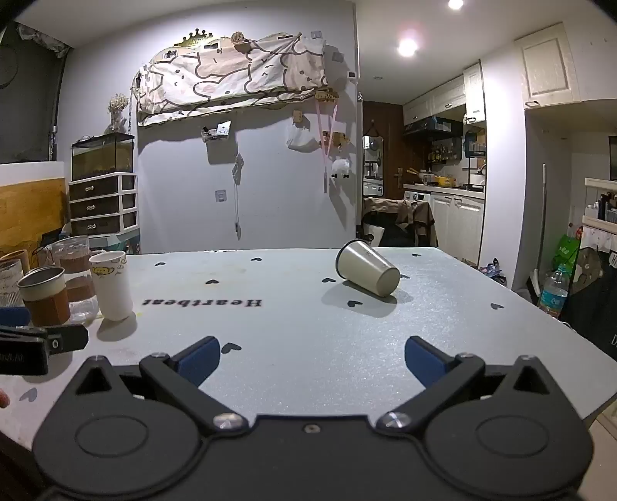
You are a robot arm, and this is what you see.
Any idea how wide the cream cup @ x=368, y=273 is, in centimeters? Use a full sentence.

Side to side, the width of the cream cup @ x=368, y=273 is about 6.9 cm.

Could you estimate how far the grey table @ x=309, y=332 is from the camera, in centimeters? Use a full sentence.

Relative to the camera, the grey table @ x=309, y=332 sits at a depth of 38.1 cm.

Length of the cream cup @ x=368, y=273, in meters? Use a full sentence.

Measured along its longest side, the cream cup @ x=368, y=273 is about 0.127 m.

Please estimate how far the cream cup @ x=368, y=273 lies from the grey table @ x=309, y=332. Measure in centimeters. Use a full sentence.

The real-world distance between the cream cup @ x=368, y=273 and the grey table @ x=309, y=332 is approximately 16.6 cm.

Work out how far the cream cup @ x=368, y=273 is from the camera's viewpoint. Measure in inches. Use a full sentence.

The distance from the camera to the cream cup @ x=368, y=273 is 19.2 in.

